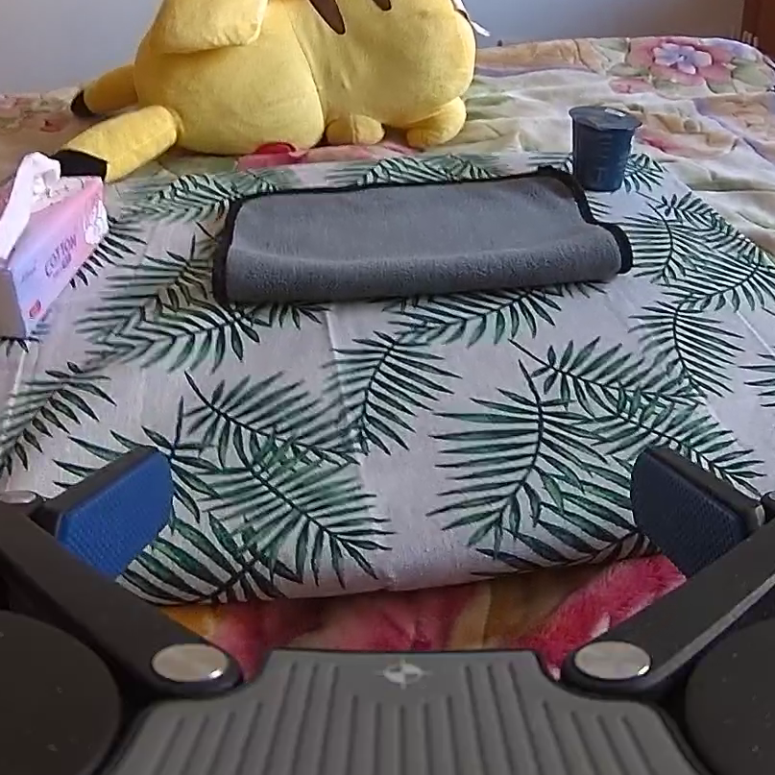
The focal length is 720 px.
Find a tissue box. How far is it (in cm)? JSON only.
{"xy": [21, 259], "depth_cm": 41.3}
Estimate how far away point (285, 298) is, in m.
0.462
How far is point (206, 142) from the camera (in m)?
0.714
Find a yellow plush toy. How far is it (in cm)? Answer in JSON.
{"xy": [293, 64], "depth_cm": 71.9}
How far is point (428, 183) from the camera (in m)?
0.616
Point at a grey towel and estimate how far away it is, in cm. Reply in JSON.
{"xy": [413, 242], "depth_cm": 52.0}
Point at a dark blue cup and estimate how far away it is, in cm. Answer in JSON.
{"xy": [602, 145], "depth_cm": 61.1}
